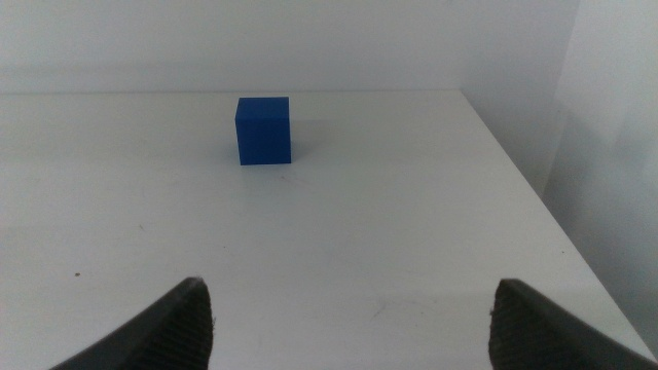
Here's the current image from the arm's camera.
> Give me the depth of the blue cube at pixel x=263, y=112. A rough figure will do. Use a full sentence.
The blue cube at pixel x=263, y=112 has a depth from the camera of 18in.
> How broad is the blue cube at pixel x=263, y=112? A rough figure will do. Use a full sentence.
The true width of the blue cube at pixel x=263, y=112 is 2in.
